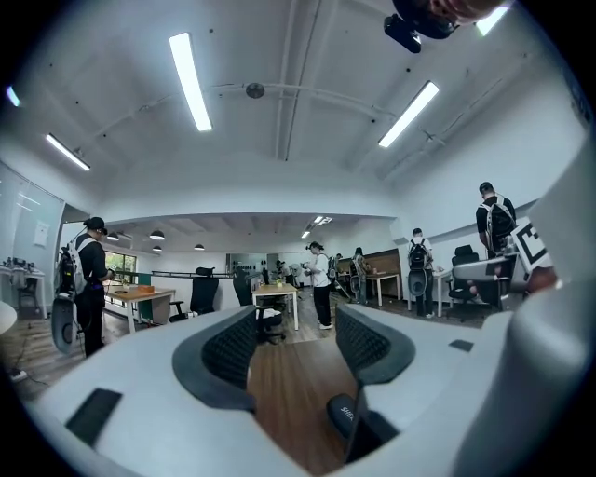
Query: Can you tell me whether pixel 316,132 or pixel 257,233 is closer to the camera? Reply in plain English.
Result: It's pixel 316,132.
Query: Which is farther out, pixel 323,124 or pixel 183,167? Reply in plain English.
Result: Pixel 183,167, I'd say.
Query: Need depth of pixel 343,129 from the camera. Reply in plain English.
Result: The depth is 2.14 meters.
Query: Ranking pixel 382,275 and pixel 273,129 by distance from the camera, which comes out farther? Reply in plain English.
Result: pixel 382,275
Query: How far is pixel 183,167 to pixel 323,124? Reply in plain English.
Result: approx 3.01 meters
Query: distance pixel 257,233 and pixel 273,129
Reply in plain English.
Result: About 3.86 meters apart.
